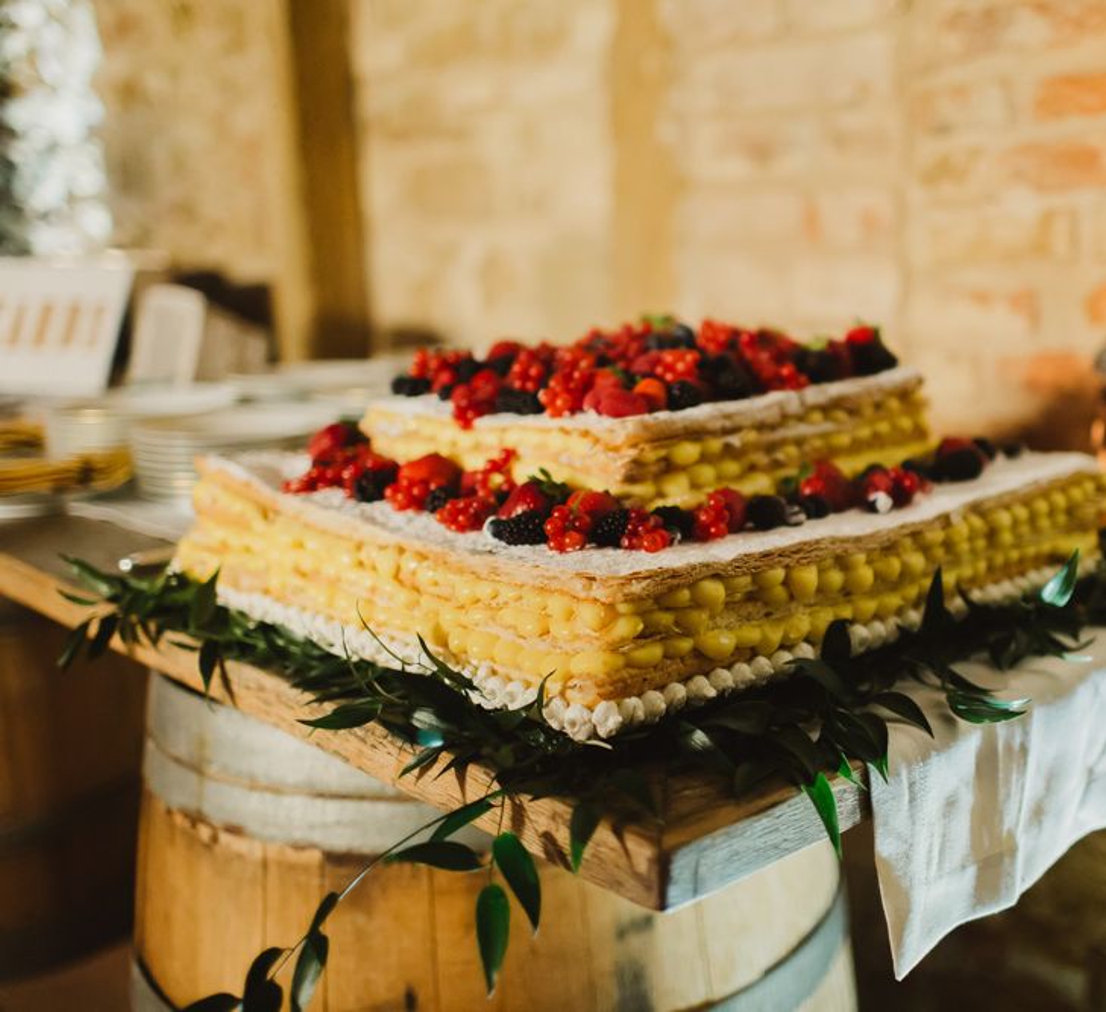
Could you check if the stacked white plate at (213,437) is closer to the camera than 0.7 meters?
no
How far is the point at (72,733) from me, looking through this camera?
1.83 meters
What's the 3D distance the point at (792,208) to the stacked white plate at (213,437)?
0.72 meters
Compare the depth of the point at (792,208) and the point at (1087,305); which is closer to the camera?
the point at (1087,305)
